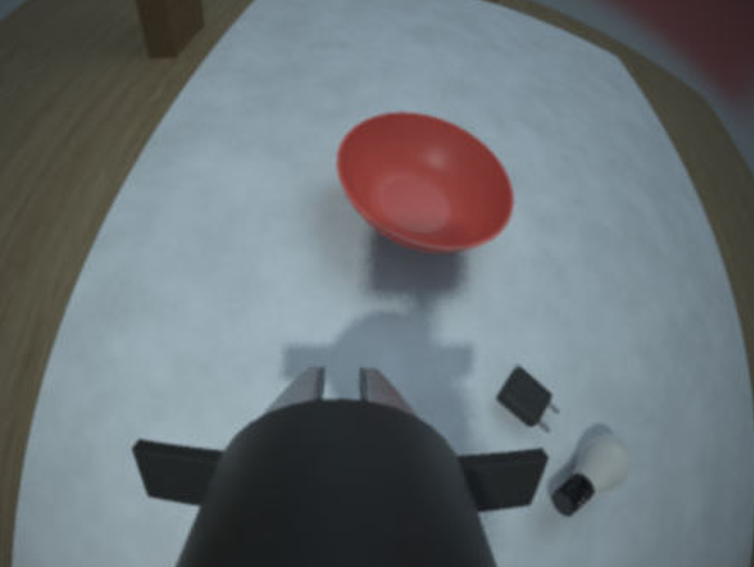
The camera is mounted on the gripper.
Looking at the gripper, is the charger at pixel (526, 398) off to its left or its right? right
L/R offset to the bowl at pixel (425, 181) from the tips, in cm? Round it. right: 8
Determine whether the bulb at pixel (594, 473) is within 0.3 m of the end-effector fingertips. Yep.
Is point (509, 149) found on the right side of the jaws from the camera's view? Yep.
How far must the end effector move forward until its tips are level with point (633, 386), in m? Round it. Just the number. 0.12
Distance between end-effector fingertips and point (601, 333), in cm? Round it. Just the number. 30
